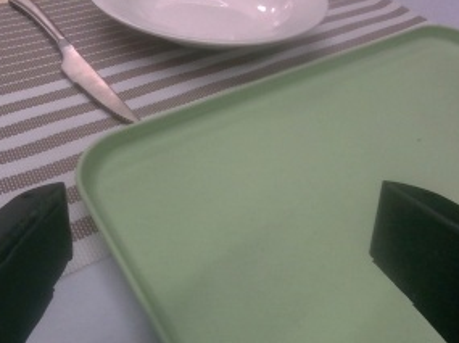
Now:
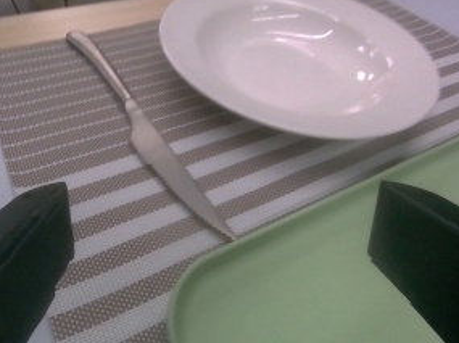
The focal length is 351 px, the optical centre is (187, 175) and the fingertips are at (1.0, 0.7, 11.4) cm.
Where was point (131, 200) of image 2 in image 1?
[58, 108]
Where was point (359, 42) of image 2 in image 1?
out of view
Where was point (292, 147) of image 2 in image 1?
[206, 68]
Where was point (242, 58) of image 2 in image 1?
[165, 7]
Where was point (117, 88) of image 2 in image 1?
[52, 33]
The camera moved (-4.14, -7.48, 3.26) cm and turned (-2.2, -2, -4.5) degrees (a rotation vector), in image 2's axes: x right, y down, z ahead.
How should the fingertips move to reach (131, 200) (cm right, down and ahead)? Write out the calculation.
In image 1: (58, 108)
Lens distortion: small
Corrected for the turn = (58, 108) rotated by (2.2, 2, 4.5) degrees = (77, 85)
Disparity in y = 85 - 200 = -115 px
Pixels from centre = 85 - 175 = -90 px
Depth = (focal length * move down - pixels from centre * move ahead) / disparity = (351 * (-7.48) - (-90) * 3.26) / (-115) = (-2625.48 - (-293.4)) / (-115) = -2332.08 / (-115) = 20.3 cm
Right of the camera = (x - centre x) * depth / focal length = (131 - 187) * 20.3 / 351 = -3.2 cm
Down from the camera = (y - centre y) * depth / focal length = (200 - 175) * 20.3 / 351 = 1.4 cm
From the fingertips = (right, down, depth) - fingertips = (-3.2, 1.4, 20.3) - (1.0, 0.7, 11.4) = (-4.2, 0.7, 8.9) cm
Between the fingers? no
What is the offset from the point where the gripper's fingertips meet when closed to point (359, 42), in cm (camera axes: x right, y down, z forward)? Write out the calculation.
In image 1: out of view, so can't triangulate
Estimated depth ~ 29.9 cm
Right of the camera ~ 14.9 cm
Down from the camera ~ -11.5 cm
From the fingertips = (right, down, depth) - fingertips = (14.9, -11.5, 29.9) - (1.0, 0.7, 11.4) = (13.9, -12.2, 18.5) cm
Between the fingers? no
